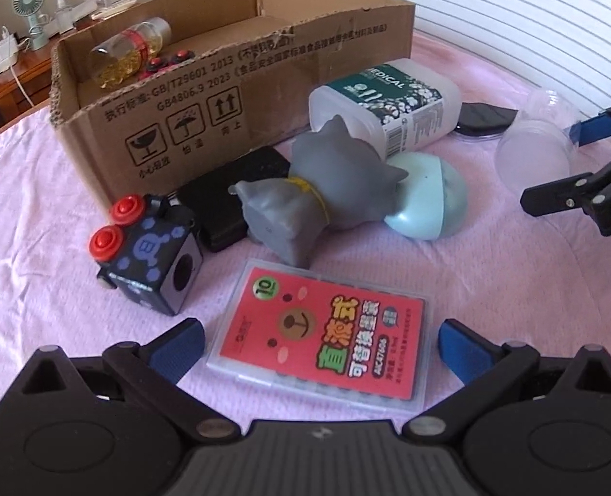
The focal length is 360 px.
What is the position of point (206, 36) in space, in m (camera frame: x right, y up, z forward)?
(-0.118, 0.243, 0.353)

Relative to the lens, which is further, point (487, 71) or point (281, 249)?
point (487, 71)

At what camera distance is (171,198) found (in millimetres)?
205

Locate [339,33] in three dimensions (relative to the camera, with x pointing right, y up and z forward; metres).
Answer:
(0.020, 0.136, 0.198)

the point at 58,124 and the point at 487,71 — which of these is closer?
the point at 58,124

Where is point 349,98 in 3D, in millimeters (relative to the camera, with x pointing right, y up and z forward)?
(26, 88, 198)

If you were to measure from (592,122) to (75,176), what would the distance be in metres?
0.404

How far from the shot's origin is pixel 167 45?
34.4cm

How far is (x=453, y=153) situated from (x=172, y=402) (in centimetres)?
22.8

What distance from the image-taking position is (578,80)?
37.8 centimetres

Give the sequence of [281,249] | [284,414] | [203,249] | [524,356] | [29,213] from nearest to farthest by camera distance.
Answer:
[524,356]
[284,414]
[281,249]
[203,249]
[29,213]

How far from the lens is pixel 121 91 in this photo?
144mm

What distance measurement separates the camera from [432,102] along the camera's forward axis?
20.0 centimetres

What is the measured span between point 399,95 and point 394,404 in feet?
0.555

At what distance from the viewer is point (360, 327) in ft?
0.477

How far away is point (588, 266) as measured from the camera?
167mm

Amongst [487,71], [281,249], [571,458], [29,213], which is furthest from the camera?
[487,71]

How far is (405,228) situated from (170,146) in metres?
0.132

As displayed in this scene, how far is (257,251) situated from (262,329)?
0.050 metres

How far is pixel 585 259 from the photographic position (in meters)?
0.170

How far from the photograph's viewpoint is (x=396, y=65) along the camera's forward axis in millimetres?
224

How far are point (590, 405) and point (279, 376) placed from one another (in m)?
0.109

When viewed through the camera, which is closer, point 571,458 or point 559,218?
point 571,458
